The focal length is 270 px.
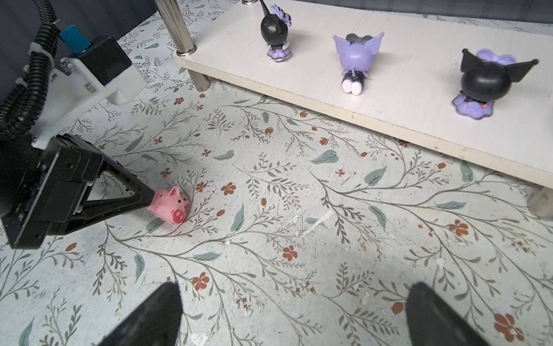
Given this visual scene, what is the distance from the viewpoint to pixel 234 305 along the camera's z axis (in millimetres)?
259

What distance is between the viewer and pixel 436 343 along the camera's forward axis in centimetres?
8.0

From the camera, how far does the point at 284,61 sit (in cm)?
34.1

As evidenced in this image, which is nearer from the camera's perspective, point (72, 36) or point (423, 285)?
point (423, 285)

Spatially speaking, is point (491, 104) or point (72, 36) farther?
point (491, 104)

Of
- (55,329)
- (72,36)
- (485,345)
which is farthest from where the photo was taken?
(55,329)

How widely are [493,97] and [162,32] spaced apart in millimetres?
621

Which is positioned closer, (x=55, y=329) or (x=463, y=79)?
(x=463, y=79)

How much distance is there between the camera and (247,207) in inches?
12.22

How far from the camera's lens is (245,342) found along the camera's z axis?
24.2cm

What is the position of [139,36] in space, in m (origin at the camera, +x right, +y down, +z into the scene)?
(-0.304, -0.285, 0.598)

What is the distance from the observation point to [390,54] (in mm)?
309

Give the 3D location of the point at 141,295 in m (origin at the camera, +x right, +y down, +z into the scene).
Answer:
(-0.127, 0.106, 0.282)

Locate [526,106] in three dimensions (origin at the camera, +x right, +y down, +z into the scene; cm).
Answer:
(23.3, -5.8, 23.3)

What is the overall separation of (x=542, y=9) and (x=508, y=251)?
1.419 feet

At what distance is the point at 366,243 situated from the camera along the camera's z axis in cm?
26.5

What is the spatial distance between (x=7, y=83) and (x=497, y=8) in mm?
922

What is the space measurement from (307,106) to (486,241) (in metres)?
0.212

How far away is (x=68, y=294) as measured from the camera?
0.298 metres

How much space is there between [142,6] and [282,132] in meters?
0.624

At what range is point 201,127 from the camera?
397mm

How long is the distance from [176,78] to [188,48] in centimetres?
10.4

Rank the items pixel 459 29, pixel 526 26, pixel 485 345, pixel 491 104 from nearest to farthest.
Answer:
pixel 485 345 < pixel 491 104 < pixel 459 29 < pixel 526 26
